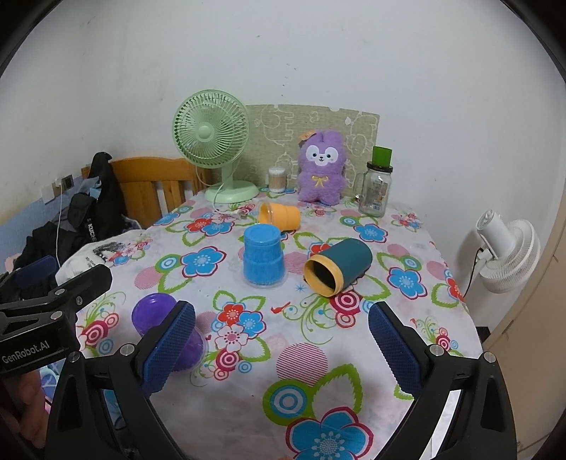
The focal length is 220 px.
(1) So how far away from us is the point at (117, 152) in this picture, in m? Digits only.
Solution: 0.790
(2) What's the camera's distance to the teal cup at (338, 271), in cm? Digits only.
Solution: 28.6
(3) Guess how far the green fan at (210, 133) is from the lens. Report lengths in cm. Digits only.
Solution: 46.7
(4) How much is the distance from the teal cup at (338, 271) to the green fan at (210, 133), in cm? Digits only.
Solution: 43.6
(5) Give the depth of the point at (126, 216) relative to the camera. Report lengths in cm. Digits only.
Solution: 92.5
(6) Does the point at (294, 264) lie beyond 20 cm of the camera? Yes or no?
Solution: Yes
